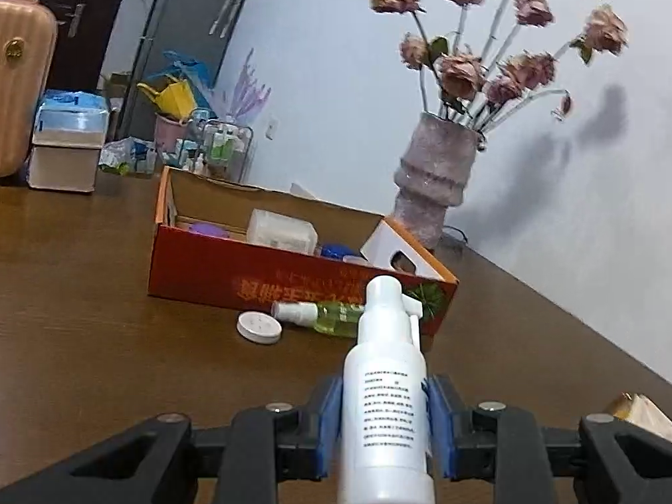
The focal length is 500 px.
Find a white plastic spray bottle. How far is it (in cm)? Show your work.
Location: (387, 406)
Opposite edges: (342, 398), (426, 401)
Span in pixels = sqrt((426 - 342)^2 + (401 - 398)^2) = 84 px
True span: about 2.3 cm
Depth = focal length * true span / span in pixels = 500 * 2.3 / 84 = 13.7 cm
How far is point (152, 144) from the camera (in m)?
2.753
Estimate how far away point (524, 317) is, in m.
0.767
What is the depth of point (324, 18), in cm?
186.7
